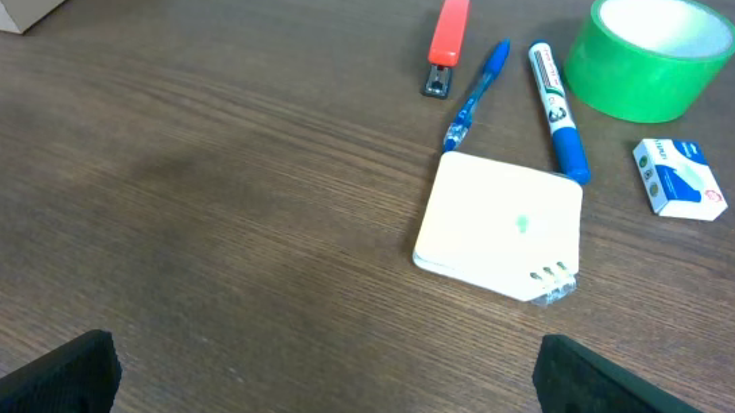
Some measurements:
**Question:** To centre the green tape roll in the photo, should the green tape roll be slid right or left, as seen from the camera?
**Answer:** Left.

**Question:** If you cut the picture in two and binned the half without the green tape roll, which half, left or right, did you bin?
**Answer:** Left.

